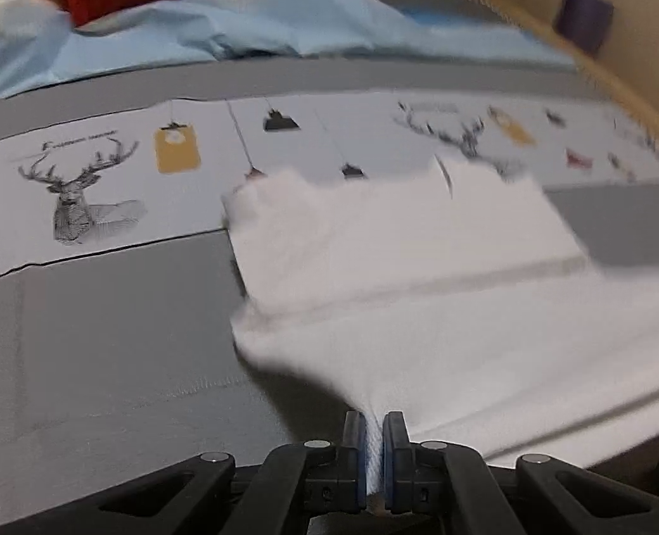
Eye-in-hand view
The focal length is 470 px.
Can the camera see the grey bedcover right now?
Answer:
yes
Pixel (156, 422) is how far from the camera? (in metres) Reply in plain English.
Answer:
Close to 0.389 meters.
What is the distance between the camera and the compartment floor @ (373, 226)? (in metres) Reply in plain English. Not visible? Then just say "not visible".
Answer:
not visible
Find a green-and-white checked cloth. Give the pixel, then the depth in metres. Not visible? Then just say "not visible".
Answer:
not visible
Find the depth of the light blue sheet @ (149, 37). (in metres) Reply in plain English. Not visible? Then just say "not visible".
Answer:
It's about 0.852 meters away.
Compute the depth of pixel (391, 152) in camera coordinates. (in metres) Reply in plain English.
Answer:
Roughly 0.724 meters.
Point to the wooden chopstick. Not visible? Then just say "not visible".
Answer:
not visible
